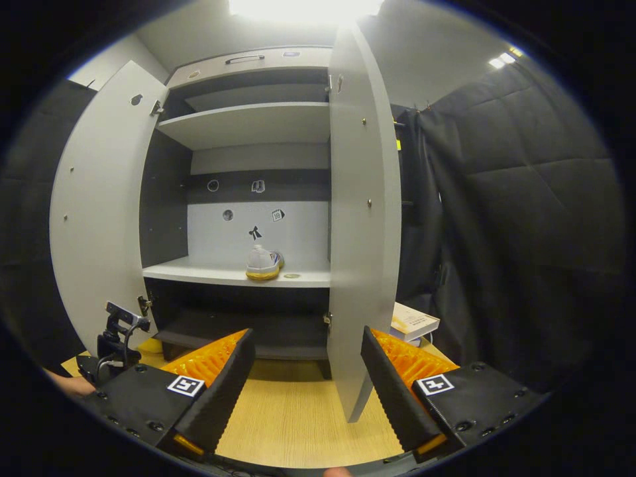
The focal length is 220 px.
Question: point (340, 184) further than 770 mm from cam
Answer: no

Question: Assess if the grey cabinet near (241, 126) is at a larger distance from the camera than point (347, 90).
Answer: yes

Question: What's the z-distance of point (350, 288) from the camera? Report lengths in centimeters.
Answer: 25.4 cm

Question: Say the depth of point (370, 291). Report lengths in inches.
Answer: 7.2 in

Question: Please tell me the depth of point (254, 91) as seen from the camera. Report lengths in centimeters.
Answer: 47.6 cm

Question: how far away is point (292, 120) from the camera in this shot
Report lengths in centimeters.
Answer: 48.2 cm

